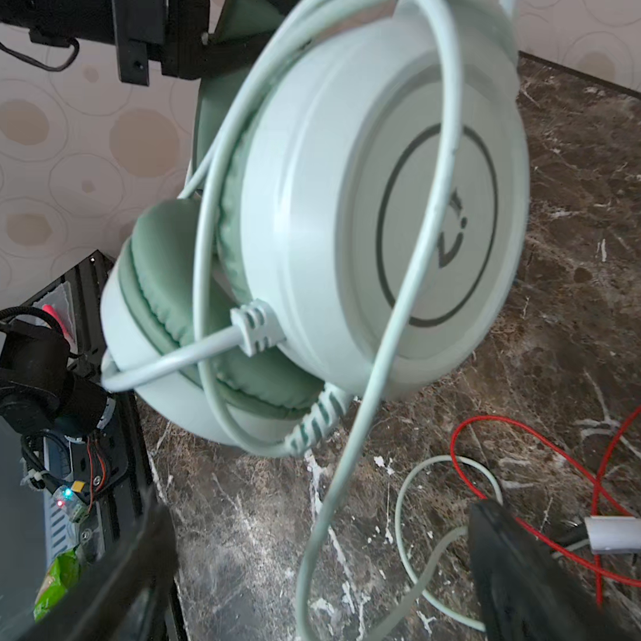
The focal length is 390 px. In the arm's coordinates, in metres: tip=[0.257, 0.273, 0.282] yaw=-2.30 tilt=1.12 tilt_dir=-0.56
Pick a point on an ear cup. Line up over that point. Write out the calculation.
Ear cup: pixel (264, 386)
Where the gripper would land: (430, 573)
Error right in the picture ≈ -0.018 m
Error up in the picture ≈ 0.035 m
Picture right, in the arm's axes = (cos(yaw), sin(yaw)) = (cos(-2.30), sin(-2.30)) = (-0.666, -0.746)
Picture up, in the arm's axes = (-sin(yaw), cos(yaw)) = (0.746, -0.666)
Move = error right · picture right + error up · picture up = -0.018 · (-0.666, -0.746) + 0.035 · (0.746, -0.666) = (0.038, -0.010) m
New position = tip + move = (0.257, 0.273) + (0.038, -0.010) = (0.295, 0.263) m
Distance to move = √(0.038² + (-0.010)²) = 0.039 m
Already lined up (within 0.02 m)? 0.039 ≥ 0.02, so no
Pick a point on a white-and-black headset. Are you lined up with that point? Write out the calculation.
White-and-black headset: pixel (357, 220)
Where the gripper would land: (430, 573)
Error right in the picture ≈ 0.022 m, ignoring height (the point only appears left of the landing spot because of the viewpoint)
Error up in the picture ≈ 0.050 m
Picture right, in the arm's axes = (cos(yaw), sin(yaw)) = (cos(-2.30), sin(-2.30)) = (-0.666, -0.746)
Picture up, in the arm's axes = (-sin(yaw), cos(yaw)) = (0.746, -0.666)
Move = error right · picture right + error up · picture up = 0.022 · (-0.666, -0.746) + 0.050 · (0.746, -0.666) = (0.023, -0.050) m
New position = tip + move = (0.257, 0.273) + (0.023, -0.050) = (0.280, 0.223) m
Distance to move = √(0.023² + (-0.050)²) = 0.055 m
Lined up (within 0.02 m)? 0.055 ≥ 0.02, so no
